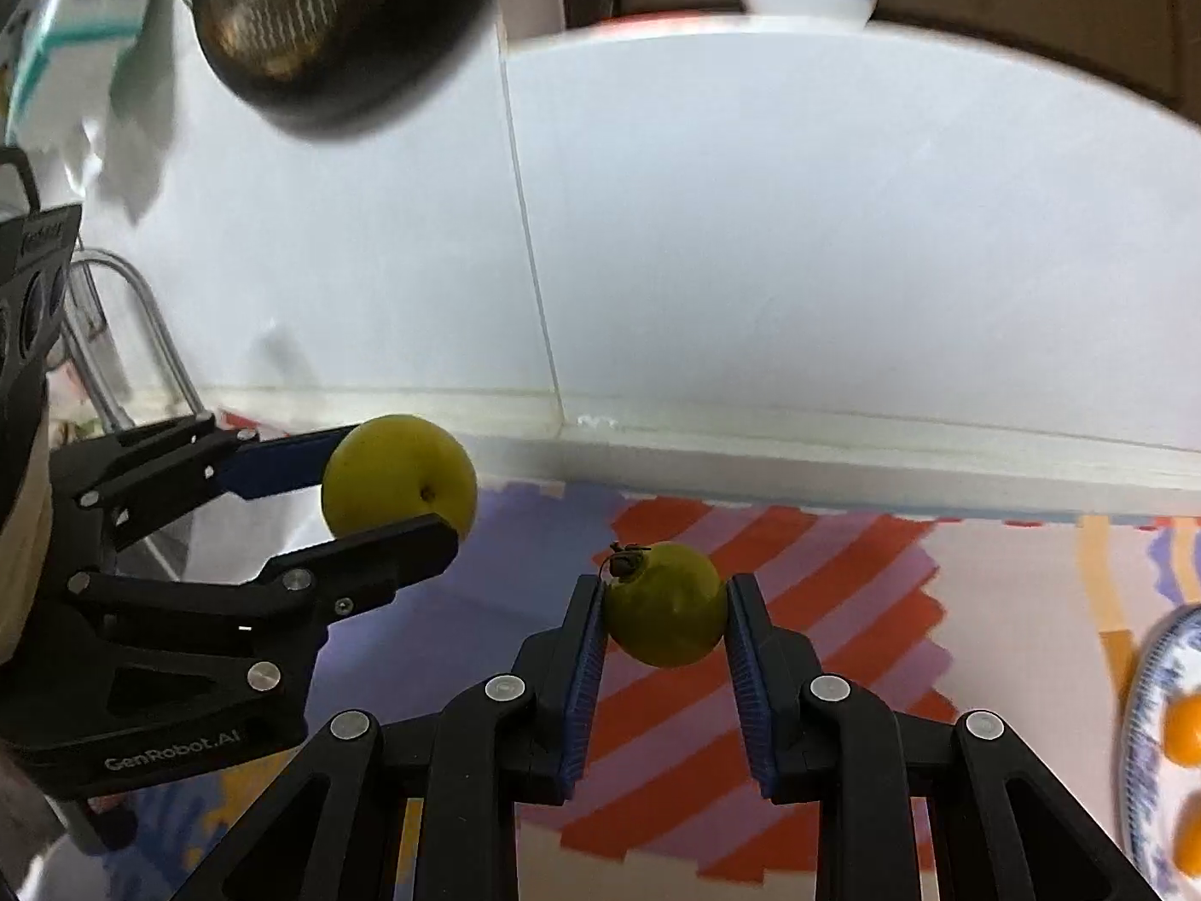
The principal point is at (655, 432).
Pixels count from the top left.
**If the camera's axes are x right, y down, z forward, what are the coordinates of the apple relative to the camera, in cm?**
(-7.2, 0.7, 13.0)

